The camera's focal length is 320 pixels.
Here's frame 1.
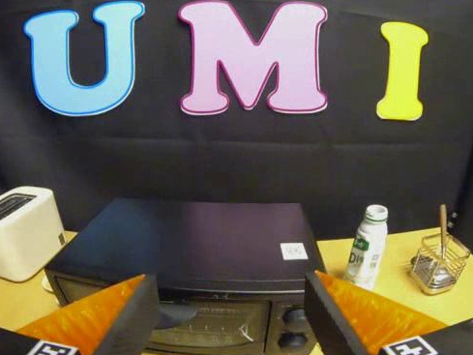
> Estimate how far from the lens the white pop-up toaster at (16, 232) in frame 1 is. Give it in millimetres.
481
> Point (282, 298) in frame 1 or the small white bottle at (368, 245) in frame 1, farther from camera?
small white bottle at (368, 245) in frame 1
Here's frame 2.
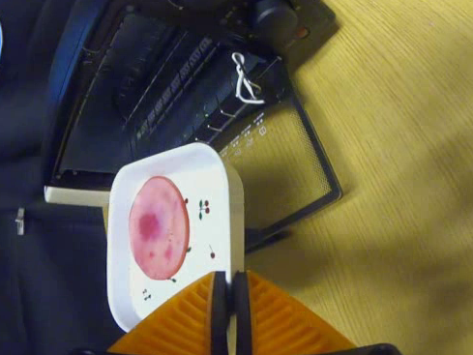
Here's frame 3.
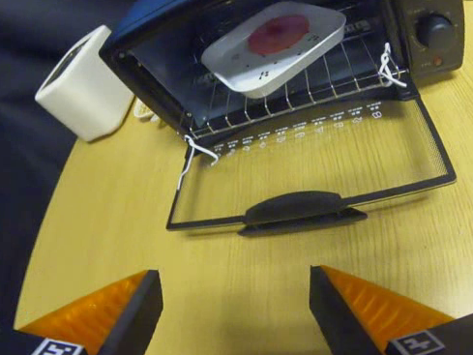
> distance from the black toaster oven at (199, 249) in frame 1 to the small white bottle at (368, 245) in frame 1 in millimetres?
288
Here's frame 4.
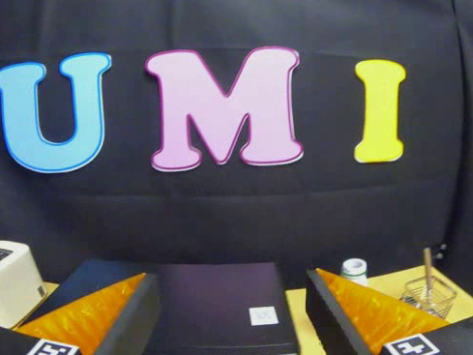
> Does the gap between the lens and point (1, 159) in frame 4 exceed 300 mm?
yes
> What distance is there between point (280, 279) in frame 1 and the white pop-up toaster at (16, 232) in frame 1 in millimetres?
481
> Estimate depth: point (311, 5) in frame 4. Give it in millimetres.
721
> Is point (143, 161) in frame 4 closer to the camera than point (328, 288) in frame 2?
no
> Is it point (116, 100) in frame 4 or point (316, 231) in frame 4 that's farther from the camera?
point (316, 231) in frame 4
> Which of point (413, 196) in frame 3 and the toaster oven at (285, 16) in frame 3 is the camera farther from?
toaster oven at (285, 16) in frame 3
